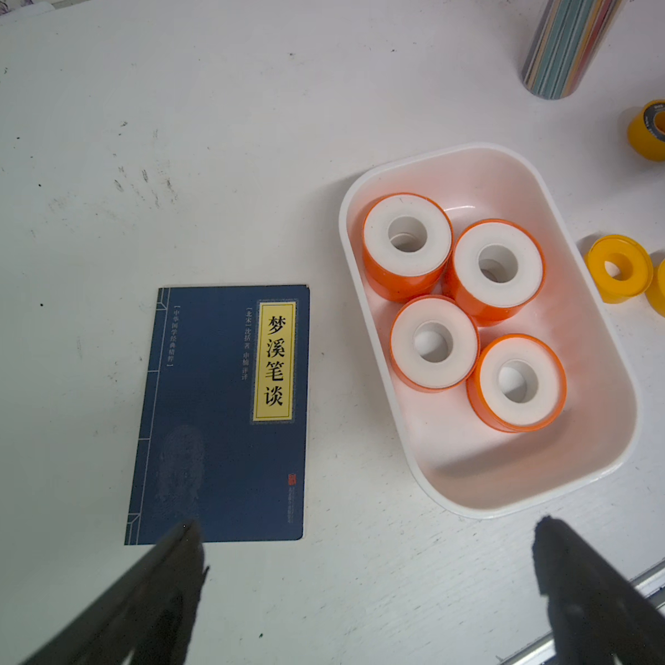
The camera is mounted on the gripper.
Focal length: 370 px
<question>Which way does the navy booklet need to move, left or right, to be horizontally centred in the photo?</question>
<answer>Right.</answer>
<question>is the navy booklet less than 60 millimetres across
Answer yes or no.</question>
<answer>No.</answer>
